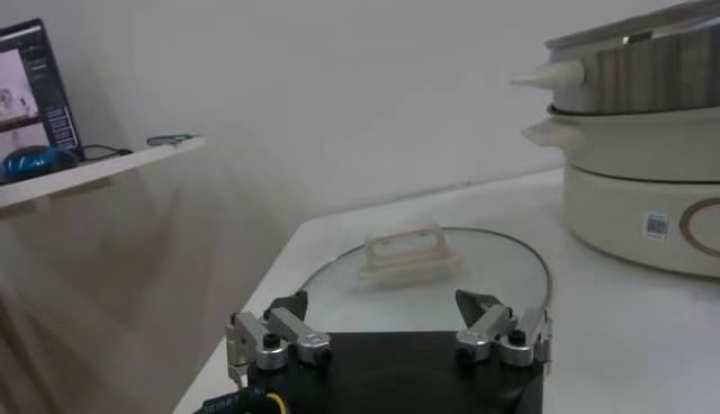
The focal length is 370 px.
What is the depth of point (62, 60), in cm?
74.2
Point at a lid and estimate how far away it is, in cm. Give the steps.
Pixel: (498, 269)
Opposite edges: (307, 281), (550, 277)
Size in the image = √((550 − 307)² + (281 − 277)²) = 243 px
True size ≈ 29.2 cm
Depth = focal length × true size / size in the image = 370 × 29.2 / 243 = 44.5 cm
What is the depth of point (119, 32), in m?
0.710
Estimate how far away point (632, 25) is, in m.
0.285
